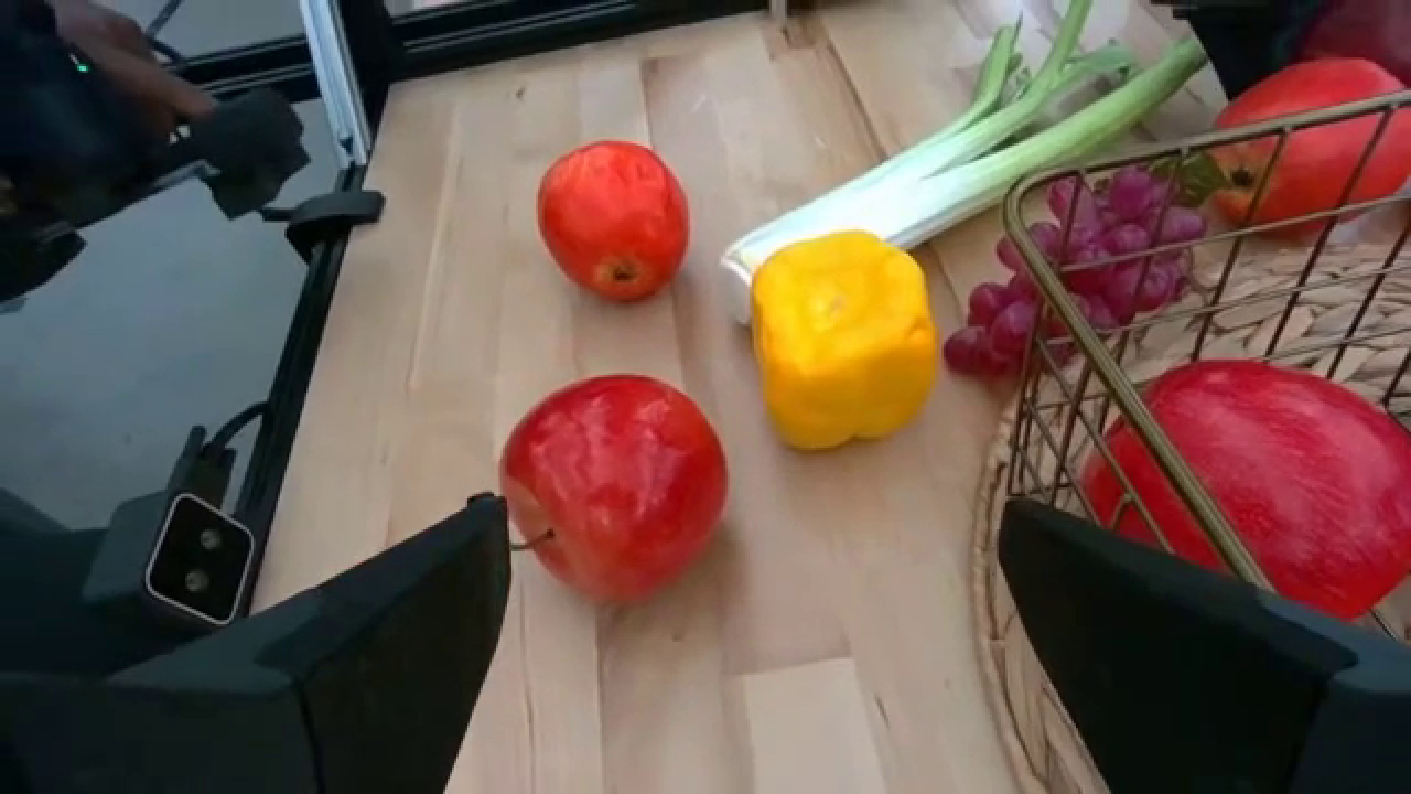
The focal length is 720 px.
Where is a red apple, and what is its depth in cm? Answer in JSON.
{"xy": [614, 455], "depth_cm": 23.9}
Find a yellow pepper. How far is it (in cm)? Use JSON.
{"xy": [841, 320], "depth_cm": 25.6}
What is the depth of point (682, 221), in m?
0.347
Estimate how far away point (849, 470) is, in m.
0.298
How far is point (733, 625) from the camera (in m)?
0.266
